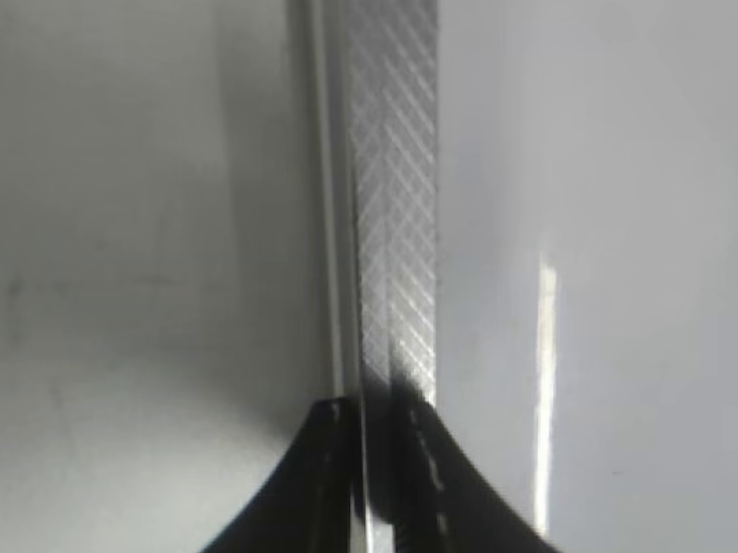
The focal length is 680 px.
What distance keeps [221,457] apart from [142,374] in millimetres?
23

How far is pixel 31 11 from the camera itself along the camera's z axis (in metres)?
0.096

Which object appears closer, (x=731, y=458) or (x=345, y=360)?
(x=345, y=360)

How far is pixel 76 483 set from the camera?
0.120 m

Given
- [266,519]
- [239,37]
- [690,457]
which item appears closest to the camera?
[266,519]

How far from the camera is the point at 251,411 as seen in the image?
0.126m

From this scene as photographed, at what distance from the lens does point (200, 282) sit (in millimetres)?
115

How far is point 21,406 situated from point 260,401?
0.040 metres

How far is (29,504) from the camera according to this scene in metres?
0.119

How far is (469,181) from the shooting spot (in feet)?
0.399

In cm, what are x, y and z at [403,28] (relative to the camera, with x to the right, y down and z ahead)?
(0.5, -3.9, 10.6)

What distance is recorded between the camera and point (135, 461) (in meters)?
0.122

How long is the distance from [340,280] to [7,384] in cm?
5.8

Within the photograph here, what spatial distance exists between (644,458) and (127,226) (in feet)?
0.400

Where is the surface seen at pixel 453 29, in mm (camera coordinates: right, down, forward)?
(14, -40, 112)

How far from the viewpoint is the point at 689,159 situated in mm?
135

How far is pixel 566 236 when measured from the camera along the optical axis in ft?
0.430

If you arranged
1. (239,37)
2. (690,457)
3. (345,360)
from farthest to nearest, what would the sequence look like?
(690,457) > (345,360) > (239,37)

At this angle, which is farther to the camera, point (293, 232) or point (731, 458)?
point (731, 458)

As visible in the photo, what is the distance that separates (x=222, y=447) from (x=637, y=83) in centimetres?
10.2

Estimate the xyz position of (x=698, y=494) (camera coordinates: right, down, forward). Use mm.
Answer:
(78, 52, 166)

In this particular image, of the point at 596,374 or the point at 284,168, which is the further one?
the point at 596,374

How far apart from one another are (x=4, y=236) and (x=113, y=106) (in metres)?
0.026
